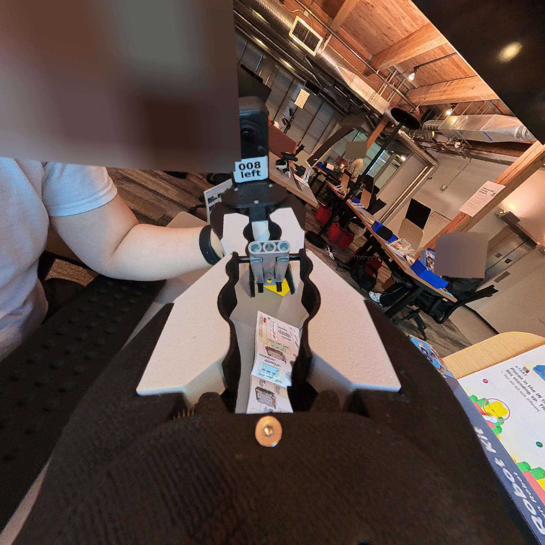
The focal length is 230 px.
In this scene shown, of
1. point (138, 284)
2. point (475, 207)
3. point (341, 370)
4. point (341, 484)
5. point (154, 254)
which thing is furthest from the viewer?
point (475, 207)

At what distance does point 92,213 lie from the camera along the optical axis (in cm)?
33.7

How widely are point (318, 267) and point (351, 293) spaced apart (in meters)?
0.023

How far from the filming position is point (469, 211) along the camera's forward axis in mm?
2987

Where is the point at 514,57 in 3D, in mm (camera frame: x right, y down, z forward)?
(2212, -1965, 2092)

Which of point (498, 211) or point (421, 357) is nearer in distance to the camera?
point (421, 357)

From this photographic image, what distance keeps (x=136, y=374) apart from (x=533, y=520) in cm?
37.5

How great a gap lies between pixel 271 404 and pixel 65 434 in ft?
1.326

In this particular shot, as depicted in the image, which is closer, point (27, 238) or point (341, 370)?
point (341, 370)

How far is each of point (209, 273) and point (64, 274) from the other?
1.479m

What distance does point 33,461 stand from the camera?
219 mm

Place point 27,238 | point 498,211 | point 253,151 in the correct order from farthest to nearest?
1. point 498,211
2. point 27,238
3. point 253,151

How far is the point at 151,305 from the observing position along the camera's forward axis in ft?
1.436

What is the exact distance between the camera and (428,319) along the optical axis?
3792mm

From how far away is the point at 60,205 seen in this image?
31.7 centimetres

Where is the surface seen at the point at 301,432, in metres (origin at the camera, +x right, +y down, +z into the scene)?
(0.006, 0.035, 0.050)

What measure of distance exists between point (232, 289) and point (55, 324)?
35.2 cm

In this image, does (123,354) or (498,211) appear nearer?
(123,354)

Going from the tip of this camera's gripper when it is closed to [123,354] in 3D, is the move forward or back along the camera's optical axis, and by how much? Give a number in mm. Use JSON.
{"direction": "back", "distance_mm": 81}

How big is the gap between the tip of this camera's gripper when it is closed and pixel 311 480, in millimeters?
122

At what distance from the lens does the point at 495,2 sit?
1897 mm

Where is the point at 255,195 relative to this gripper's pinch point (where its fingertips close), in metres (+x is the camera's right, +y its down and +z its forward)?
(-0.017, -0.071, 0.095)

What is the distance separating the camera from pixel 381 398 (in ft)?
0.198

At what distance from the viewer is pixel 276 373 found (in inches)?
17.67

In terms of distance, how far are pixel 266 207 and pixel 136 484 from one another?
22.1 centimetres

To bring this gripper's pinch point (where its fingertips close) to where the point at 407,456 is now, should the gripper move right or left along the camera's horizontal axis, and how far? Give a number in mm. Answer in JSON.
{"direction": "right", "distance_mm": 29}

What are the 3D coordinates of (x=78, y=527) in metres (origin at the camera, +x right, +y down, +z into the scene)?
(-0.033, 0.043, 0.038)
